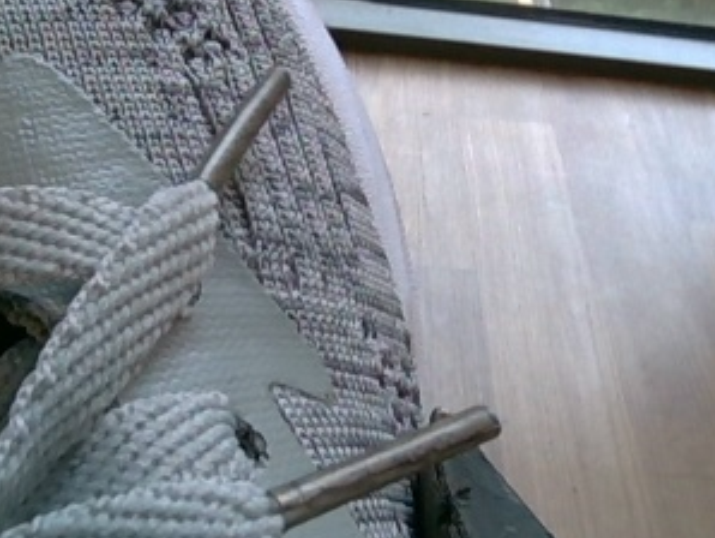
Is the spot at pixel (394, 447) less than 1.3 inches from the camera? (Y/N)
N
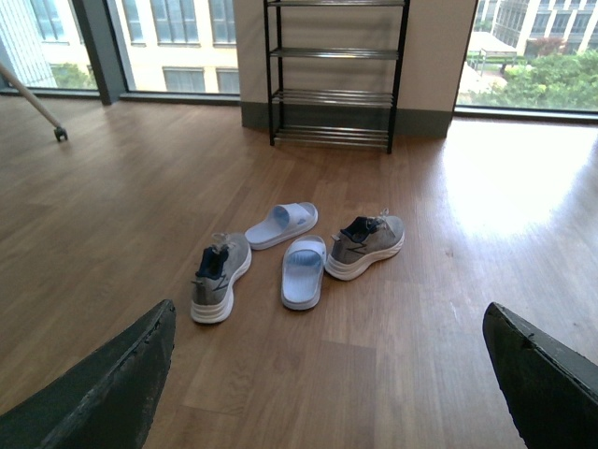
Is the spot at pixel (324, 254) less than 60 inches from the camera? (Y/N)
Y
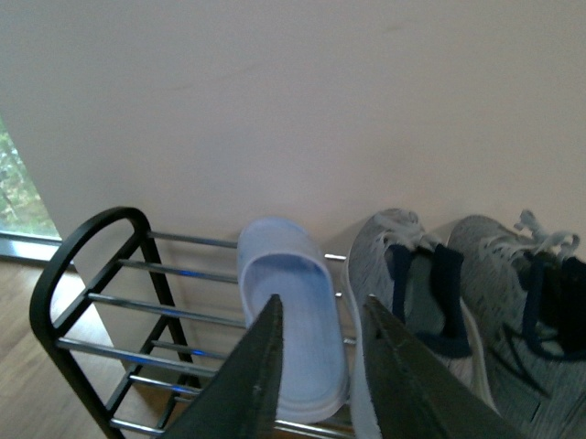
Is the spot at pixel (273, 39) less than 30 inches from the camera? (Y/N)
Y
